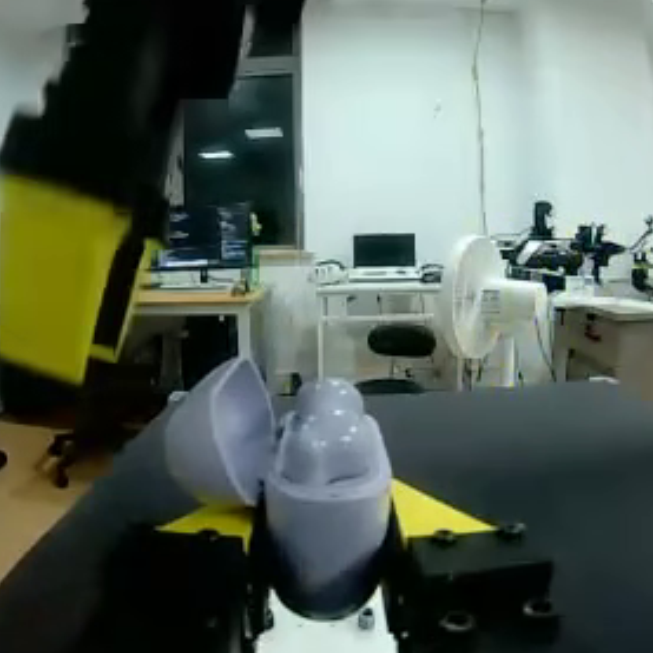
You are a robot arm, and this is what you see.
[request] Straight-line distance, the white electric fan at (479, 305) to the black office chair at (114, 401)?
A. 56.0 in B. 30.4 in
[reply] A
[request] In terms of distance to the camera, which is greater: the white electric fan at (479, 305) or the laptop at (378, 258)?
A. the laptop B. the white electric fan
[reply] A
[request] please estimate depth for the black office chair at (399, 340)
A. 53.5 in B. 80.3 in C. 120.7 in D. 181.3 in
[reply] B
